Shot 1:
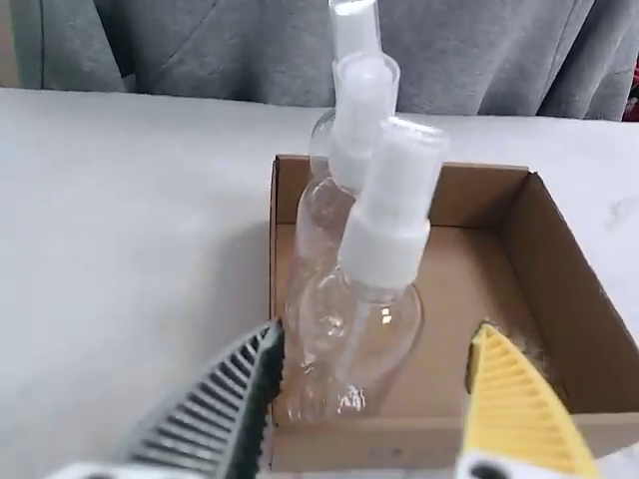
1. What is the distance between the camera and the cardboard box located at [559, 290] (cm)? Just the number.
27.5
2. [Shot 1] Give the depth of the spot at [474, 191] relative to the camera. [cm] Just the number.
31.4
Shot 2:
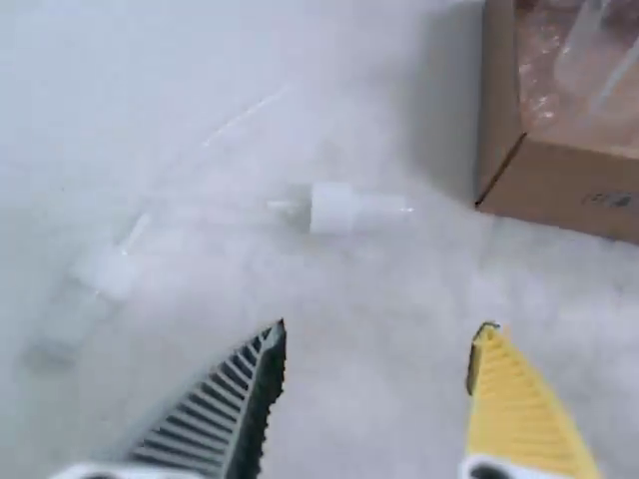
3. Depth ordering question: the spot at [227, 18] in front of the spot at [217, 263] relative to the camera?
No
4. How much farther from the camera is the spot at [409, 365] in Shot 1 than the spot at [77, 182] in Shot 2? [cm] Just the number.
5.0
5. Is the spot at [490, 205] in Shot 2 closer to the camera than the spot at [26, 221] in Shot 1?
Yes
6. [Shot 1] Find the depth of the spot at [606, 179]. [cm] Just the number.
40.2
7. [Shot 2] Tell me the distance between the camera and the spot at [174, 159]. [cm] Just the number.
21.7
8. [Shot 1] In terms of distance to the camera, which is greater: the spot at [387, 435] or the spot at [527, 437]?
spot at [387, 435]
